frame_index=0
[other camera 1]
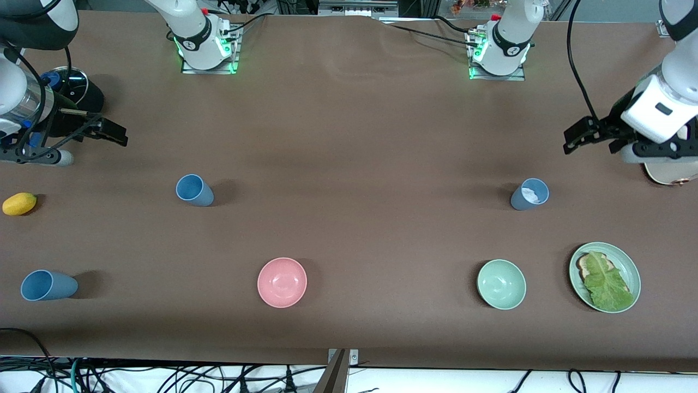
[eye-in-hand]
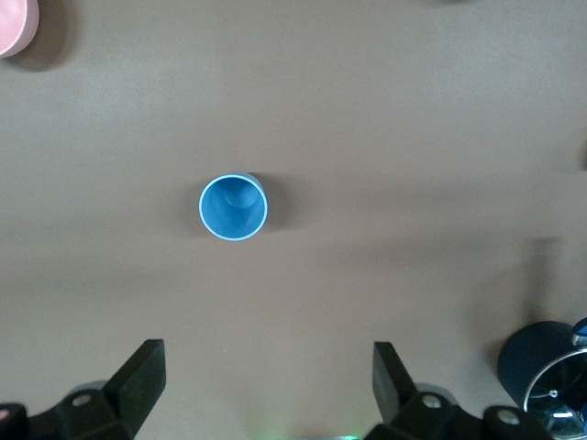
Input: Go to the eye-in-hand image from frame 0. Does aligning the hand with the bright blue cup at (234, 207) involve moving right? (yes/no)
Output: No.
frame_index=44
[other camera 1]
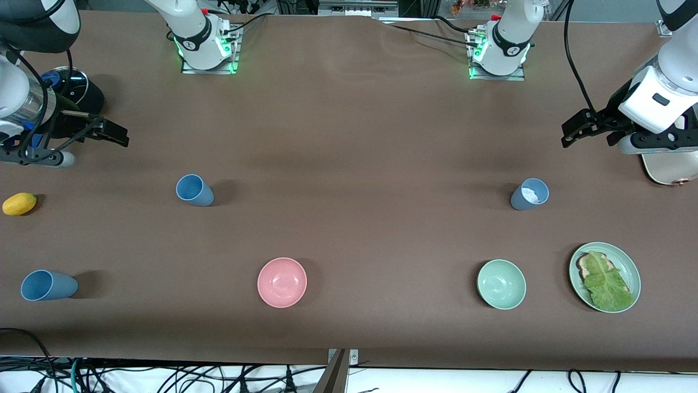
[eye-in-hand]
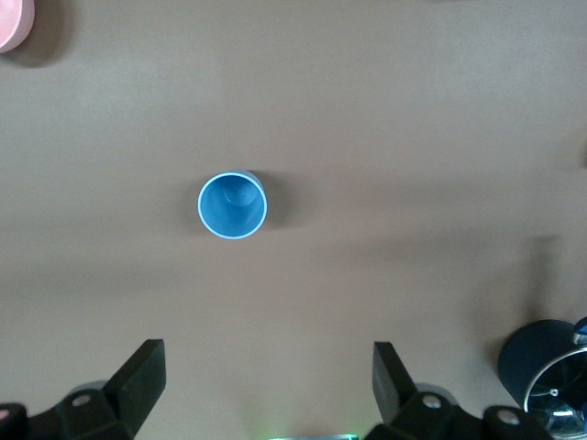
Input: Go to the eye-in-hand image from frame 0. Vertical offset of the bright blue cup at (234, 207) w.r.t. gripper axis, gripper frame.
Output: Up: 0.039 m.
